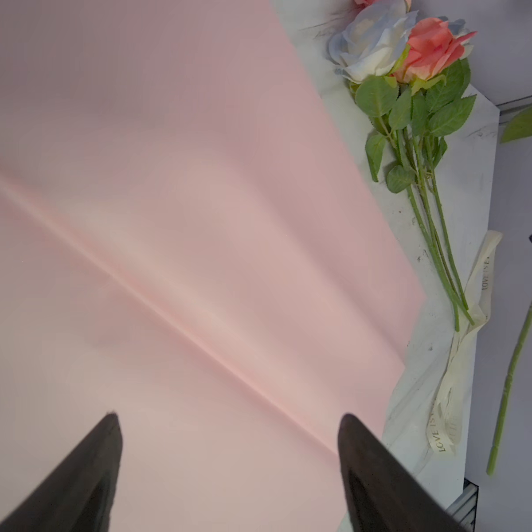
Query: To center the bouquet seen at x=398, y=56 on the gripper's axis, what sideways and vertical motion is required? Roughly is fine. Reply in plain English.
Result: Adjust 16 centimetres right and 12 centimetres up.
Query: Find how much the pink paper sheet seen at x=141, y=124 is above or below the end effector axis, per the wrist camera. Roughly is fine. Reply in plain English.
Result: Around 7 centimetres up, I think.
Query: If I wanted my jaws lined up with the pink paper sheet, how far would I slide sideways? Roughly is fine. Reply in plain English.
Result: About 6 centimetres left.
